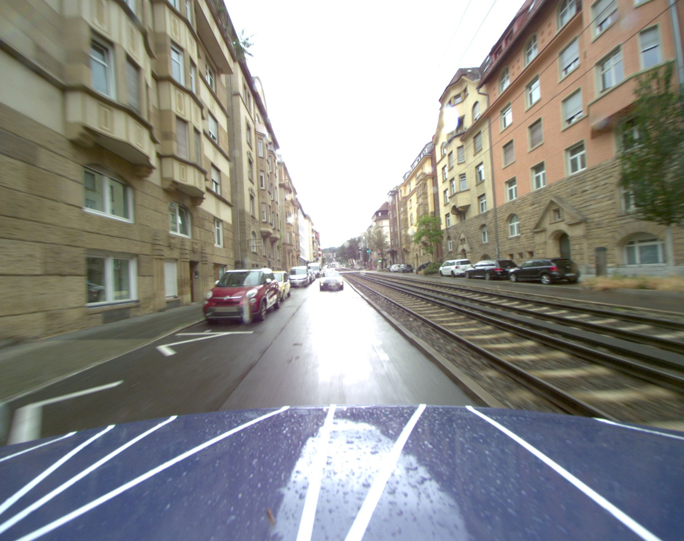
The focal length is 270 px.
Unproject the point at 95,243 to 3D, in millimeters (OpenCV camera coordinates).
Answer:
(-7123, -771, 7412)

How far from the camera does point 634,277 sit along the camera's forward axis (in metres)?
12.2

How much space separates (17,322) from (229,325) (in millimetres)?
4283

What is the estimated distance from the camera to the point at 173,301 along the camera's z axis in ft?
36.3

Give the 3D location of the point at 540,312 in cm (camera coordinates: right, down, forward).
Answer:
(627, 134, 865)

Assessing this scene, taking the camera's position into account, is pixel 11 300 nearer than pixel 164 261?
Yes

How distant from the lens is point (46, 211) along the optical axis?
6162 millimetres

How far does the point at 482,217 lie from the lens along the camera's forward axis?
28.7 m

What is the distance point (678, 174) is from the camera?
9.97 m

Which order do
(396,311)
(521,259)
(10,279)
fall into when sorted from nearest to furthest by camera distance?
(10,279), (396,311), (521,259)

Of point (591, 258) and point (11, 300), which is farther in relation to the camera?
point (591, 258)

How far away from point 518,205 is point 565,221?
508 centimetres

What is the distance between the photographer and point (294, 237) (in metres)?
48.7

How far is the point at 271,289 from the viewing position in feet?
31.2

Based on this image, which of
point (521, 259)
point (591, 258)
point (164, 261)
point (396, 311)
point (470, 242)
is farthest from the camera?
point (470, 242)

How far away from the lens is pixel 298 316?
30.6ft

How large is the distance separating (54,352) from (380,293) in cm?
1382

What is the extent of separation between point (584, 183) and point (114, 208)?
2491 centimetres

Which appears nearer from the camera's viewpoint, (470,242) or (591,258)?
(591,258)

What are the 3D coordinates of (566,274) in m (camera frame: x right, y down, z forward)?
(11.89, 0.20, 14.48)

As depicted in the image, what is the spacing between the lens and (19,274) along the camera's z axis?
18.2 ft

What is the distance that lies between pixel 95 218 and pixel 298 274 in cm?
1755

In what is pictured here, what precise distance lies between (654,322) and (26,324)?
14.3m
